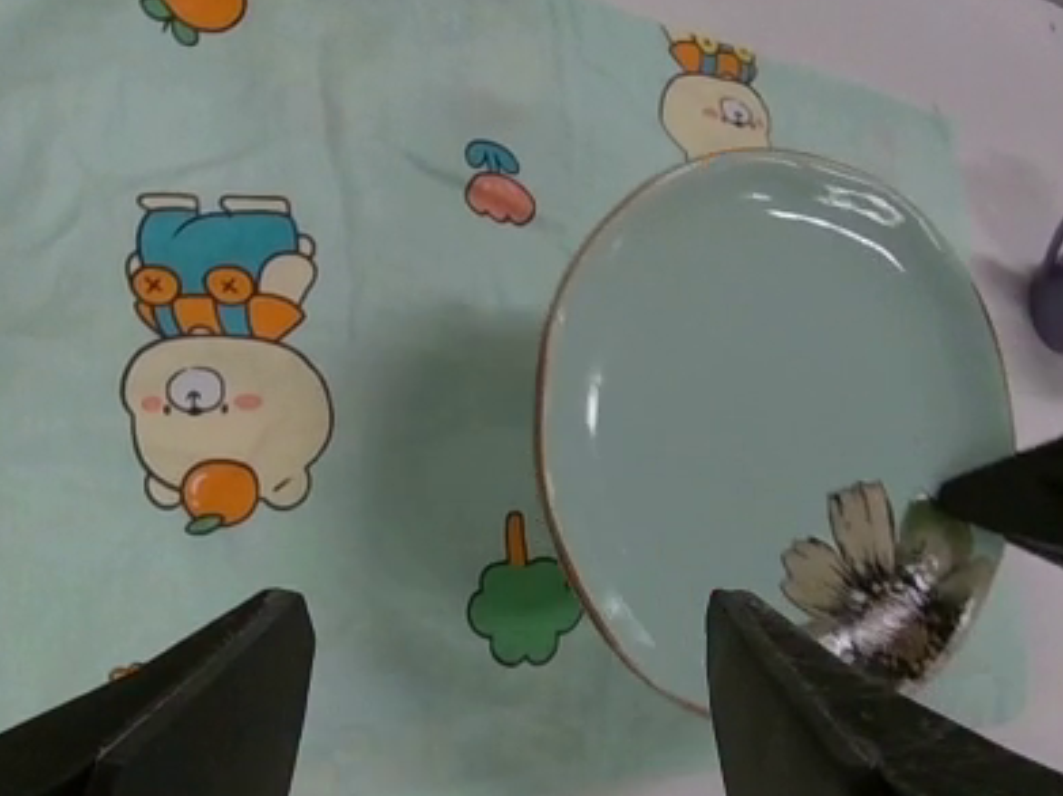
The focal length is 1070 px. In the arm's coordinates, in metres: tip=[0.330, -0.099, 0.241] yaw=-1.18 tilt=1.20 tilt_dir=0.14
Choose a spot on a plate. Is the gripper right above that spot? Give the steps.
Plate: at (773, 370)
Spot straight below the gripper: (135, 688)
Offset right in the picture ~ 0.180 m
Offset up in the picture ~ 0.109 m
Picture right, in the arm's axes = (cos(yaw), sin(yaw)) = (cos(-1.18), sin(-1.18)) = (0.381, -0.925)
Picture up, in the arm's axes = (-sin(yaw), cos(yaw)) = (0.925, 0.381)
Move = offset right * picture right + offset up * picture up = 0.180 * (0.381, -0.925) + 0.109 * (0.925, 0.381) = (0.169, -0.125) m
New position = tip + move = (0.330, -0.099) + (0.169, -0.125) = (0.499, -0.224) m
Distance to move = sqrt(0.169**2 + (-0.125)**2) = 0.210 m
Lined up (within 0.02 m)? 0.210 >= 0.02, so no
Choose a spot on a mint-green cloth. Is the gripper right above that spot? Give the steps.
Mint-green cloth: at (333, 164)
Spot straight below the gripper: (135, 688)
Offset right in the picture ~ 0.053 m
Offset up in the picture ~ 0.197 m
Picture right, in the arm's axes = (cos(yaw), sin(yaw)) = (cos(-1.18), sin(-1.18)) = (0.381, -0.925)
Picture up, in the arm's axes = (-sin(yaw), cos(yaw)) = (0.925, 0.381)
Move = offset right * picture right + offset up * picture up = 0.053 * (0.381, -0.925) + 0.197 * (0.925, 0.381) = (0.202, 0.026) m
New position = tip + move = (0.330, -0.099) + (0.202, 0.026) = (0.532, -0.073) m
Distance to move = sqrt(0.202**2 + 0.026**2) = 0.204 m
Lined up (within 0.02 m)? 0.204 >= 0.02, so no
